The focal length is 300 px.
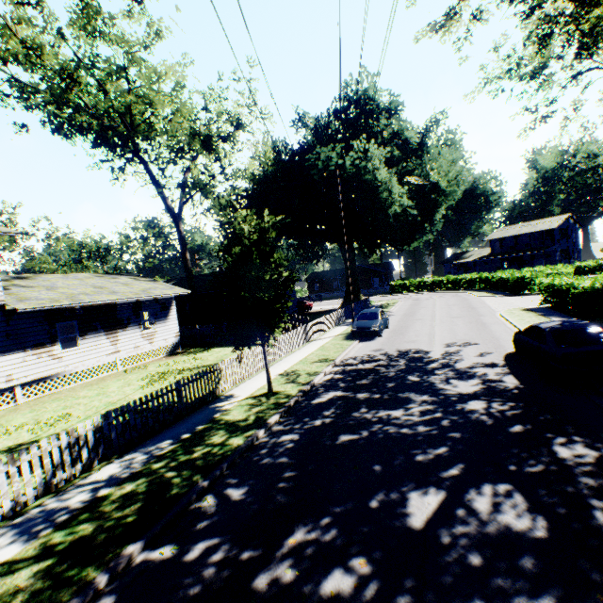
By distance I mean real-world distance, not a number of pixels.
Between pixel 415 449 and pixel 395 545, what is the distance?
105 inches

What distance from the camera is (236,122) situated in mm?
31422

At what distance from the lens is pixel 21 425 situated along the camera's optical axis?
11516 mm

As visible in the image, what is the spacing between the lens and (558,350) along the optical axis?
30.4ft

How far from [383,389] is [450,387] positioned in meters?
2.20

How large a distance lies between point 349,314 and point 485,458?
79.7 ft

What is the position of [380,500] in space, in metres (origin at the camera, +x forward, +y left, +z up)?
(5.52, -1.44, -3.65)

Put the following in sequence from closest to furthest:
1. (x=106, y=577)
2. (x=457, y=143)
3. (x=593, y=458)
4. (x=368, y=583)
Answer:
(x=368, y=583) < (x=106, y=577) < (x=593, y=458) < (x=457, y=143)

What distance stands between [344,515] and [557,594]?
2860 mm

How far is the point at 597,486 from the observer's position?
17.1ft

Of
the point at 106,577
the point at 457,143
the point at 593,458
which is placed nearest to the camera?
the point at 106,577

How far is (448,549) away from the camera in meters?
4.40

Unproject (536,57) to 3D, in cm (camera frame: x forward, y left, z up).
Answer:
(1727, -1346, 1395)

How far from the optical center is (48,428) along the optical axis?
1105 cm

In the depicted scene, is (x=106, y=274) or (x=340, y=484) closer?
(x=340, y=484)

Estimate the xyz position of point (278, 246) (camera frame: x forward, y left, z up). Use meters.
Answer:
(41.41, 3.17, 7.57)

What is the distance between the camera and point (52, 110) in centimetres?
2736

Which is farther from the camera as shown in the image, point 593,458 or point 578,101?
point 578,101

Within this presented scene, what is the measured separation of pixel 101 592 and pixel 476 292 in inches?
1735

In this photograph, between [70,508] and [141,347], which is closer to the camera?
[70,508]

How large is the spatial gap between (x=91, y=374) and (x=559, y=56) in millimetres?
31360

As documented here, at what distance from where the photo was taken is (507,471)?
5844mm

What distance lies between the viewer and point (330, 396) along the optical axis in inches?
426
